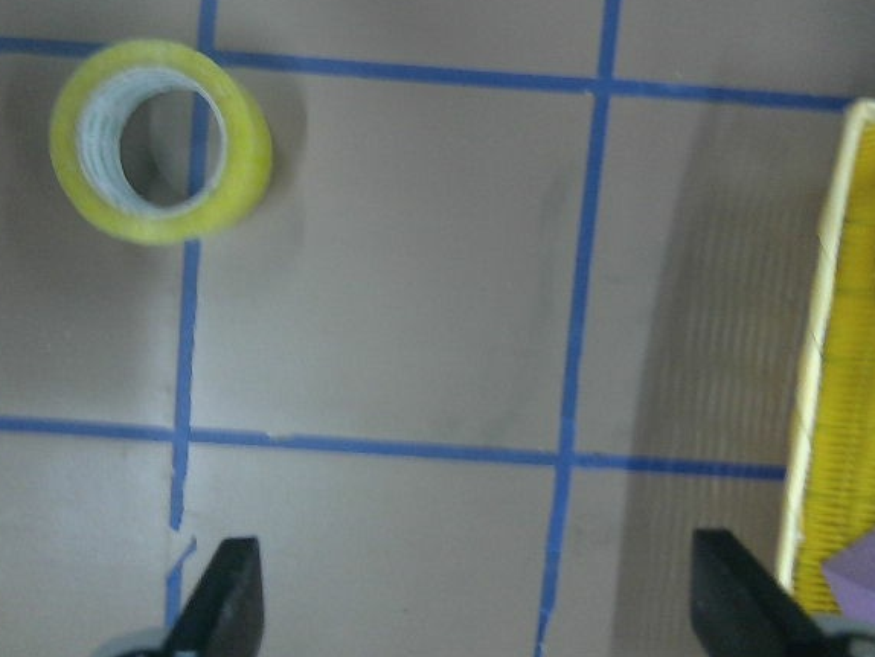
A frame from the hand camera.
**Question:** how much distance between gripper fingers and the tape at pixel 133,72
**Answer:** 33.0 cm

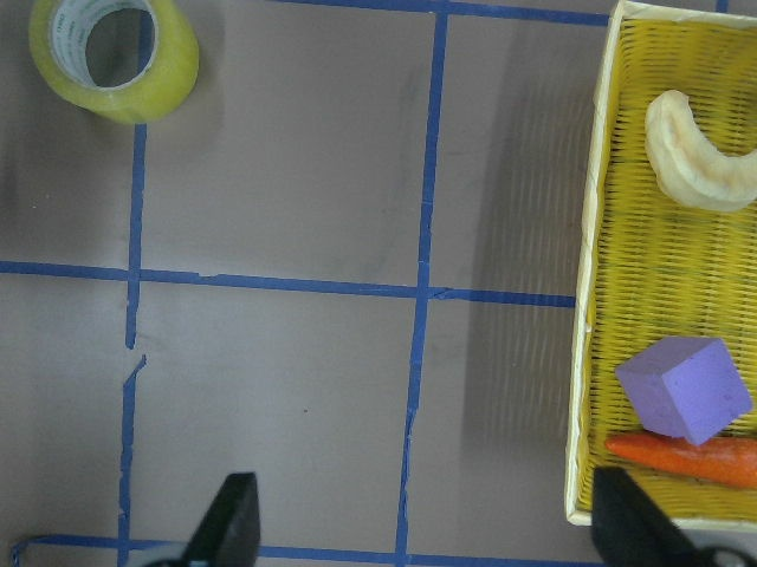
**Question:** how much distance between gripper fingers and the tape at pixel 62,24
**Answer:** 43.8 cm

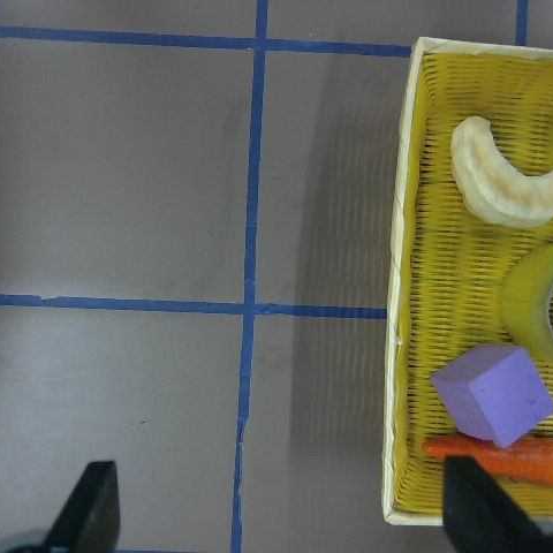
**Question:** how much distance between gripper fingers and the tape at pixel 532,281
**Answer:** 37.5 cm

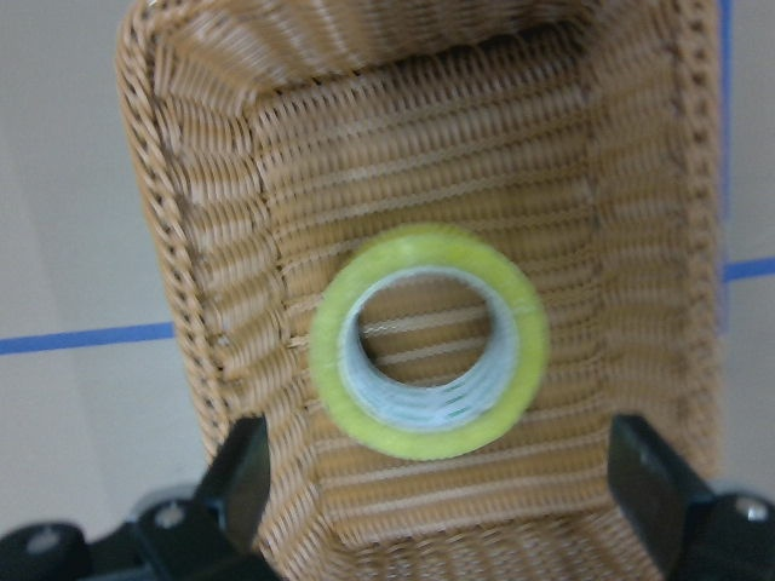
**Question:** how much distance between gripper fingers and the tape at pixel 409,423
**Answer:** 11.9 cm

